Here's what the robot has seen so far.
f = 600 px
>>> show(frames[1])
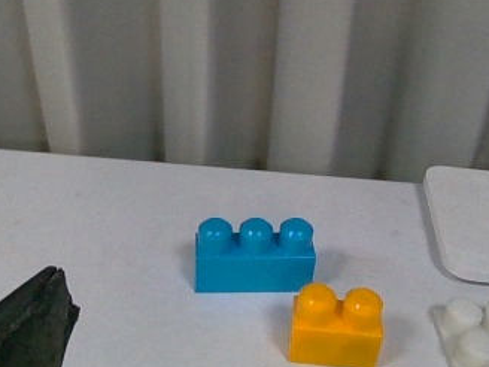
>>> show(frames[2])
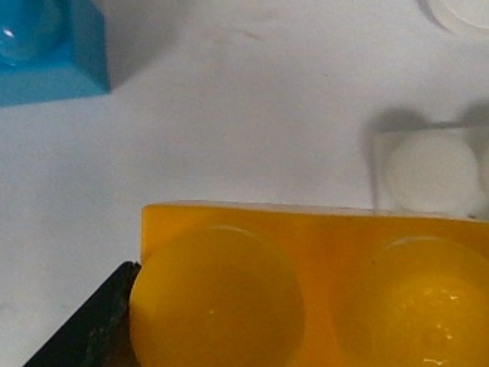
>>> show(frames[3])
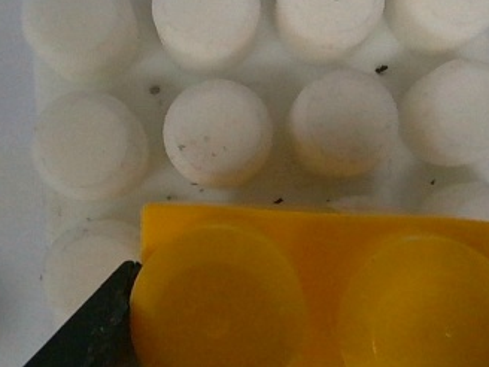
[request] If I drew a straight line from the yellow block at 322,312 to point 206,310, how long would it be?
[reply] 0.022 metres.
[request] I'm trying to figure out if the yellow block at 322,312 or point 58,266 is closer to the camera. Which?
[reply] The yellow block at 322,312.
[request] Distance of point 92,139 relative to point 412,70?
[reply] 0.088 metres.
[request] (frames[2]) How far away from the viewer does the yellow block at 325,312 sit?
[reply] 0.099 metres.
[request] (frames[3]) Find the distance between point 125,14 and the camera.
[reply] 0.147 metres.
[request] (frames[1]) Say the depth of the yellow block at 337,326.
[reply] 0.422 metres.
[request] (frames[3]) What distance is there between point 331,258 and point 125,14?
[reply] 0.085 metres.
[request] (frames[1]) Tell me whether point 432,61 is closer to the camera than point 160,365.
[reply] Nope.
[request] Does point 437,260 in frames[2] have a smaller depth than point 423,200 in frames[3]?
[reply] Yep.
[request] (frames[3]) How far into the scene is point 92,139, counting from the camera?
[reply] 0.144 metres.
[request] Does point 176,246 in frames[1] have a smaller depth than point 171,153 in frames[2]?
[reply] Nope.
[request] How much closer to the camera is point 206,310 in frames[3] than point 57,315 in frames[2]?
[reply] 0.130 metres.
